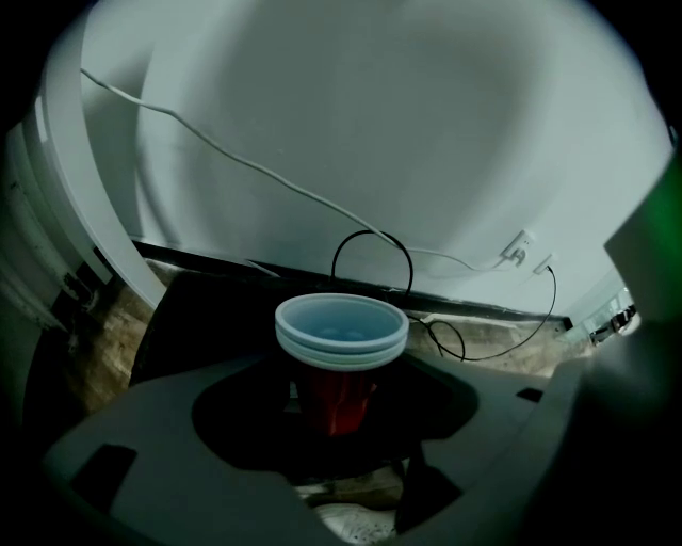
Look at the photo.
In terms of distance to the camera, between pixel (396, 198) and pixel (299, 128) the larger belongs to pixel (396, 198).
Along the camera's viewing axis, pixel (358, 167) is nine inches out.
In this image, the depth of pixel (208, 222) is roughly twelve inches.
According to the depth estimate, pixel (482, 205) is ten inches from the camera.
